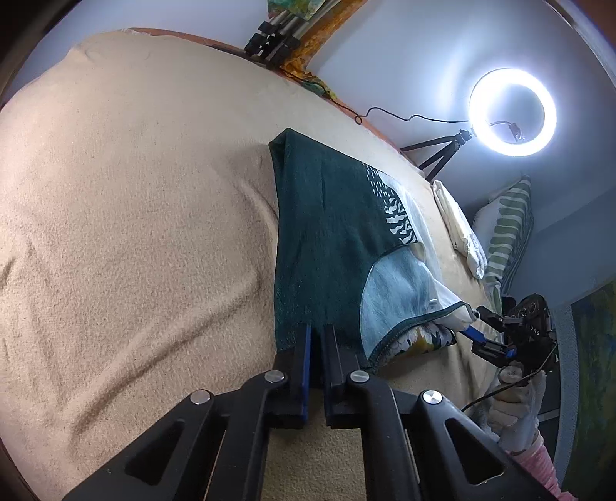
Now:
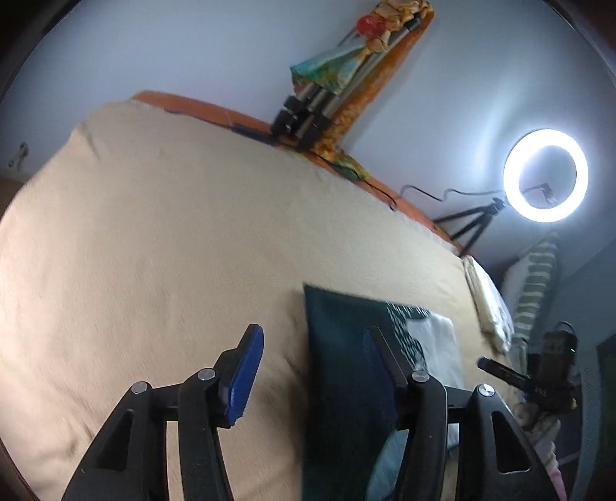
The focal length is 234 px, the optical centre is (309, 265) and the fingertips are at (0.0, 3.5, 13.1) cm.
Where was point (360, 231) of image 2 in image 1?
[326, 125]
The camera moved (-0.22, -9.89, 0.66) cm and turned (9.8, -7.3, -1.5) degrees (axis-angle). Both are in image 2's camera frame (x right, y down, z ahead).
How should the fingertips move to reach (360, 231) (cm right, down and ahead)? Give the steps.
Same point in image 1: (326, 125)
Lens distortion: too large to triangulate
Depth ≈ 29.8 cm
Right of the camera ≈ 6.7 cm
Down from the camera ≈ -4.3 cm
Offset = (right, down, depth) − fingertips = (6.7, -4.3, 29.8) − (0.0, 3.5, 13.1) = (6.7, -7.8, 16.7) cm
Between the fingers? no
